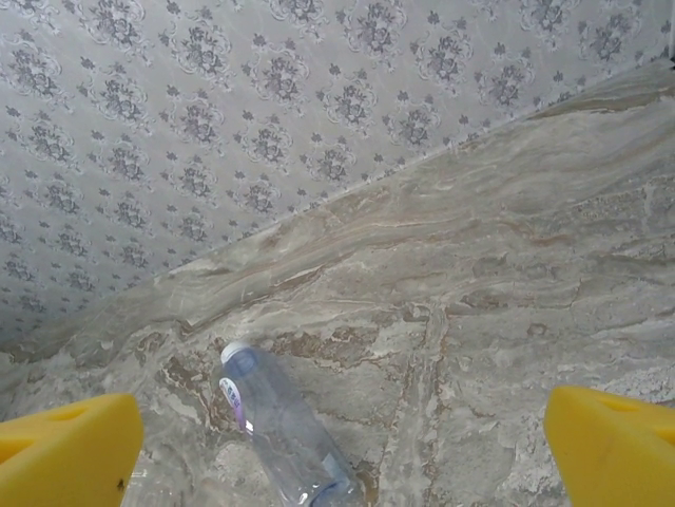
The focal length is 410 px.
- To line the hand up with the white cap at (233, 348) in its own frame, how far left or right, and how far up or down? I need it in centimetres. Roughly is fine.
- left by 10 cm / down by 18 cm
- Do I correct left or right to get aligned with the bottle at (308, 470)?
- left
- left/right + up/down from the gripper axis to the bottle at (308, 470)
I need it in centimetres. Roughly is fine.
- left by 3 cm / down by 23 cm
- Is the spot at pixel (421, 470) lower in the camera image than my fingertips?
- yes
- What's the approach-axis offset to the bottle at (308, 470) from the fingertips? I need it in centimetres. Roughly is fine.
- ~16 cm
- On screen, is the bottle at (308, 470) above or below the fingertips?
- below
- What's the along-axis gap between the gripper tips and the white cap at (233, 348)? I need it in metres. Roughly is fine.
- ~0.26 m
